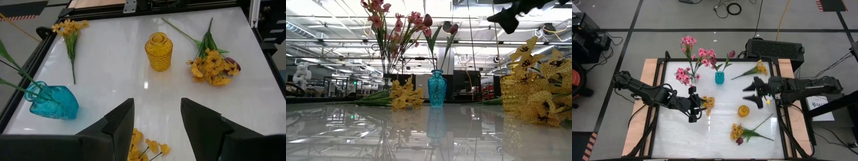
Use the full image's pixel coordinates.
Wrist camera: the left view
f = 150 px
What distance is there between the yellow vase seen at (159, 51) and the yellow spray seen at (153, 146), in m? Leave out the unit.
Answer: 0.218
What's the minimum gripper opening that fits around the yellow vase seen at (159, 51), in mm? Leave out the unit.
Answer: 66
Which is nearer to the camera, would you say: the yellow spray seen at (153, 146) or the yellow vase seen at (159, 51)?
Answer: yellow spray
